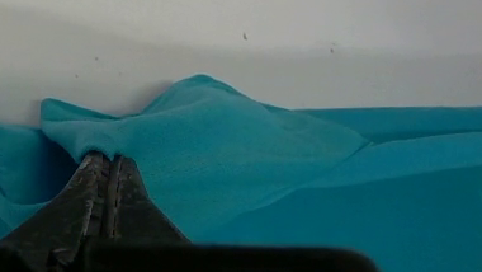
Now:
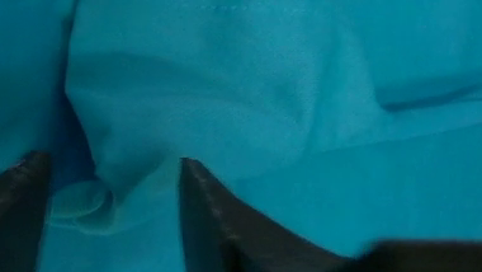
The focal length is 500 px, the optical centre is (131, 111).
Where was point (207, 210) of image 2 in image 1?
on the gripper
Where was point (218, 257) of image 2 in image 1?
on the gripper
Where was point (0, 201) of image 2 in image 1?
on the gripper
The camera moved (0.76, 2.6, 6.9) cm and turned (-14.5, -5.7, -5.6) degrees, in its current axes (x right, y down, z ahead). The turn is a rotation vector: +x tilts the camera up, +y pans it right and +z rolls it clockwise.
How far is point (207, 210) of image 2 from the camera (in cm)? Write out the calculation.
In image 1: it moves with the camera, so can't triangulate
Estimated depth ≈ 9.9 cm
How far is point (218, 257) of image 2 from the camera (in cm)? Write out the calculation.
In image 1: it moves with the camera, so can't triangulate
Estimated depth ≈ 8.3 cm
